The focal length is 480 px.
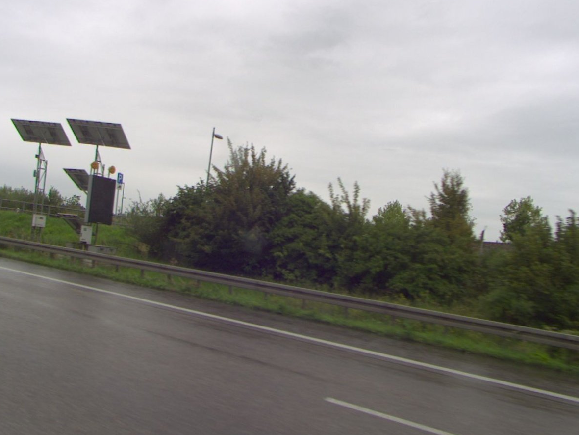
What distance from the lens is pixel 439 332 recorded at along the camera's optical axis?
12.5m

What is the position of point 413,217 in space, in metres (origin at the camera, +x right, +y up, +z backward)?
(4.91, -0.03, -19.78)

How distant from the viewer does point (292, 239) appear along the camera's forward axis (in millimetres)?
20531

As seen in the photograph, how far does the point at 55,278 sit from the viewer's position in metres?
14.1

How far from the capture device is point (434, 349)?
1138cm

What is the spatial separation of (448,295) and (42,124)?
20.6 metres

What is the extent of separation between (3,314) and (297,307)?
10.3m

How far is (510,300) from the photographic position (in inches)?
541

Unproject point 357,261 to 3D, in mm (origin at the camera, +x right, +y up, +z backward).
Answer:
(2572, -1656, -18757)

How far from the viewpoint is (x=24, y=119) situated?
23866mm

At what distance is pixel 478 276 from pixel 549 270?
453 cm

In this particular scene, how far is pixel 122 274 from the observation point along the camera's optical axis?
676 inches

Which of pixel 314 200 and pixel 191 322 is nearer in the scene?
pixel 191 322

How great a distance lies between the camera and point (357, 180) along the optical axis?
65.0ft

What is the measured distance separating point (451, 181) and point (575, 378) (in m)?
9.89

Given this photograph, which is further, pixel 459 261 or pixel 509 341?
pixel 459 261

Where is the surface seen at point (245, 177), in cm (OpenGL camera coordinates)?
(-196, 165, -2131)

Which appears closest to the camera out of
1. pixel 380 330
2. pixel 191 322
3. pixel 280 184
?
pixel 191 322

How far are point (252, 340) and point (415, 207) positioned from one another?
12.1m

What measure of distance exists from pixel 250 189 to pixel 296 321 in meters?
8.77

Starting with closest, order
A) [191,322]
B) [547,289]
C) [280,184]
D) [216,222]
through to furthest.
[191,322] < [547,289] < [216,222] < [280,184]

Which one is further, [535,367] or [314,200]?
[314,200]

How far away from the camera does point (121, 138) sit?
22.1 metres
